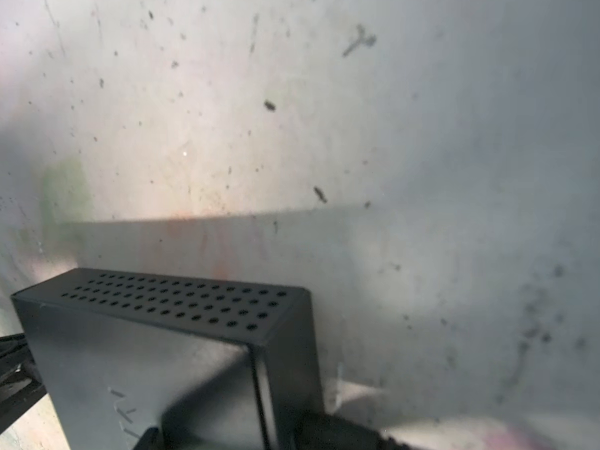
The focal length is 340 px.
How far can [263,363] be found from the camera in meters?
0.065

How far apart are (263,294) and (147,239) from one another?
1.80 inches

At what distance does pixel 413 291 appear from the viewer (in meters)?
0.076

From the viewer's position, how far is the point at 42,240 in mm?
128

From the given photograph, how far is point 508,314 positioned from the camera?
0.232 feet

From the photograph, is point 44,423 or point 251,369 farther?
point 44,423

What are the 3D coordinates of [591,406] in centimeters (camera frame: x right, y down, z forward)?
(5.2, 3.1, 7.0)

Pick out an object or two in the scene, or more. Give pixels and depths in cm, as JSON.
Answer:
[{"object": "black power lead", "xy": [348, 441], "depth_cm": 7.7}]

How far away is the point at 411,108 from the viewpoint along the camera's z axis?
67 mm

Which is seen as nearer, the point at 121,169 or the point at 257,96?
the point at 257,96

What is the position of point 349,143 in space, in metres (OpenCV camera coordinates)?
(0.009, -0.015, 0.072)

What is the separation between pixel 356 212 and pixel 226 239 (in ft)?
0.116

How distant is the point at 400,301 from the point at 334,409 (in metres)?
0.037

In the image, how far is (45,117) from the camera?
10.5 centimetres

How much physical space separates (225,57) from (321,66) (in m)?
0.023

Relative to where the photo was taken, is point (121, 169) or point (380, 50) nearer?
point (380, 50)

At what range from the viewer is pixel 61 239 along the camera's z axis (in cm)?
12.2

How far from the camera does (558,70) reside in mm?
59
